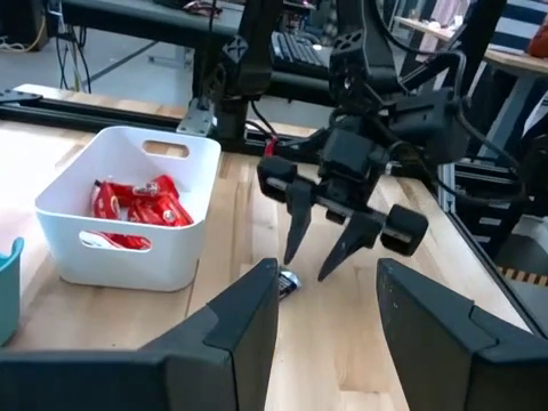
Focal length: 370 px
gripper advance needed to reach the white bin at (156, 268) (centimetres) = 19.1
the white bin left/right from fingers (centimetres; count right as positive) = -13.3
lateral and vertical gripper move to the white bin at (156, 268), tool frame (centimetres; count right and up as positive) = [-13.3, -10.5]
